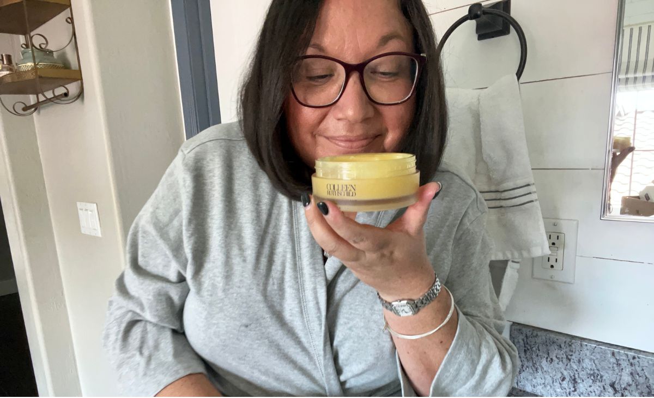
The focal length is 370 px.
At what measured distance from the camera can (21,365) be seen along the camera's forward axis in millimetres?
1995

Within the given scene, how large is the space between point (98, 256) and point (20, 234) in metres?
0.44

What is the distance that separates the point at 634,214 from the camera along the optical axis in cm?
75

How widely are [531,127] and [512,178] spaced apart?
150 mm

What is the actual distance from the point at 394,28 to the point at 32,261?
157cm

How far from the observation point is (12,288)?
314 centimetres

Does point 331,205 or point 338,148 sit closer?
point 331,205

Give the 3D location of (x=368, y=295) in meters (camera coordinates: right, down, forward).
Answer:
(0.07, 0.17, 0.66)

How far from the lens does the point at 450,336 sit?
0.58 m

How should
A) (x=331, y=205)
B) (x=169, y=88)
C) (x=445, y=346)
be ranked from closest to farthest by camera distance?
(x=331, y=205)
(x=445, y=346)
(x=169, y=88)

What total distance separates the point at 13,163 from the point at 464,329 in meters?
1.59

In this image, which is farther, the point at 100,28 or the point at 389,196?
the point at 100,28

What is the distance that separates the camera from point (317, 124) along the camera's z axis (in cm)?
62

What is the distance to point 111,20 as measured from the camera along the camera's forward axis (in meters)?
1.05

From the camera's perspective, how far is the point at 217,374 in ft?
2.23

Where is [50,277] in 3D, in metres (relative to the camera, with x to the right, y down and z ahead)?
(-1.09, 0.31, 1.45)

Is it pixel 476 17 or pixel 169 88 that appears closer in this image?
pixel 476 17

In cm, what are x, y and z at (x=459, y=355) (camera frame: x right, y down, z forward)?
(21, 25, 58)

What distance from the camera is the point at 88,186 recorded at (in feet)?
3.87

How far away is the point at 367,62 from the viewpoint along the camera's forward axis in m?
0.58

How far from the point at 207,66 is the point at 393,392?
1.11 metres

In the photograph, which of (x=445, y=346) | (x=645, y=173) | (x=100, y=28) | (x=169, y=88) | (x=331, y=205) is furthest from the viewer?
(x=169, y=88)

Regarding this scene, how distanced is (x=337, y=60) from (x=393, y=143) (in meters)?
0.18
